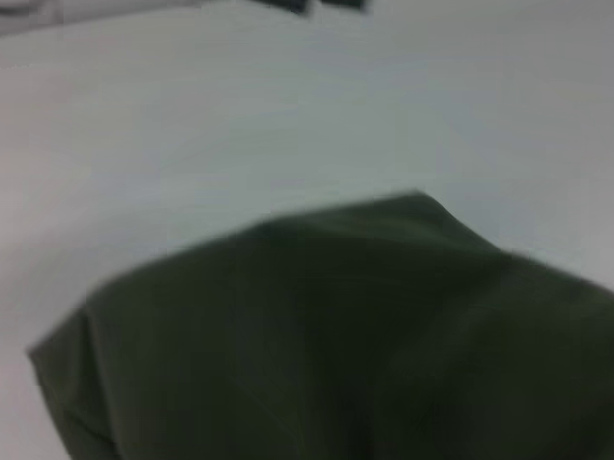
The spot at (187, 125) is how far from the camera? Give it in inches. About 20.2 inches.
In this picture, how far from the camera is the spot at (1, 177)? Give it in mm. Its depth is about 443 millimeters.
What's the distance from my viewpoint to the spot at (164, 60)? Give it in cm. It's about 64.5 centimeters away.
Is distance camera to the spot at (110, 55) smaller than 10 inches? No
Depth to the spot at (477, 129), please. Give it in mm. I'd say 505 millimeters.
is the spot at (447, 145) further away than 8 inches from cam Yes
